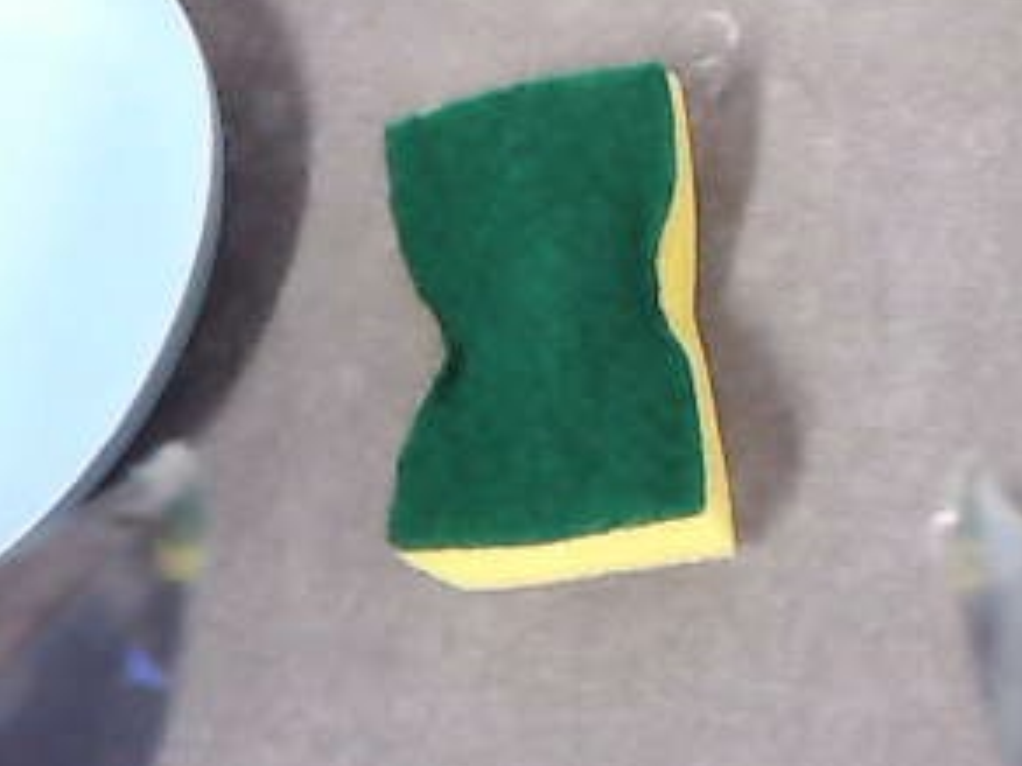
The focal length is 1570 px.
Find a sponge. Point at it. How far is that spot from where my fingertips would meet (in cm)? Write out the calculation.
Where the fingertips would meet: at (579, 503), depth ≈ 13.4 cm
Sponge: at (565, 449), depth ≈ 30.4 cm
Forward = object depth − fingertip depth = 30.4 − 13.4 = 17.0 cm
Right of the fingertips ≈ -0.3 cm
Down from the fingertips ≈ 2.3 cm
Total distance = √(forward² + right² + down²) = √(17.0² + (-0.3)² + 2.3²) = 17.2 cm
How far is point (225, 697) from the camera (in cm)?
34.9
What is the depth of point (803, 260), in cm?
33.7
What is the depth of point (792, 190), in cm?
34.4
